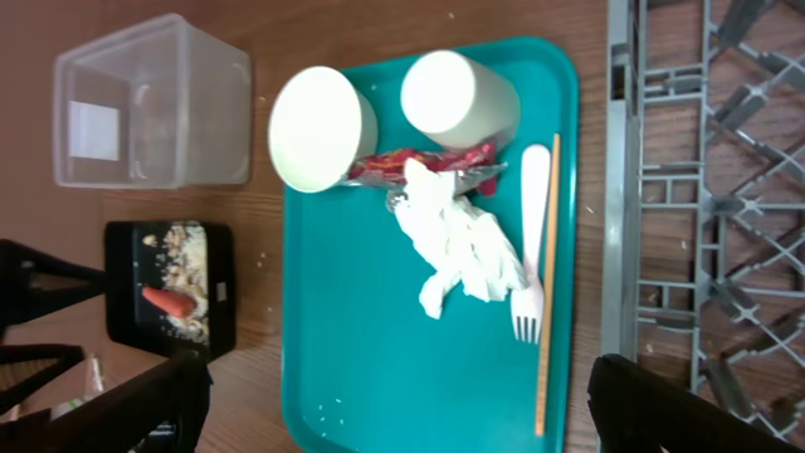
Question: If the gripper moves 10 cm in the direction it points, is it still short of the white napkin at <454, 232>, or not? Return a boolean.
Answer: True

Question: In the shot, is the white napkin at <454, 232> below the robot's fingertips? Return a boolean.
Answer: False

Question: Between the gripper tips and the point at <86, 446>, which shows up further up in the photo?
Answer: The gripper tips

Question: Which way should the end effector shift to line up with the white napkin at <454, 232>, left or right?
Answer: Right

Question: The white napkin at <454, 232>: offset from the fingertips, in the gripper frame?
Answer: Right 4.3 cm; down 7.1 cm; forward 22.6 cm

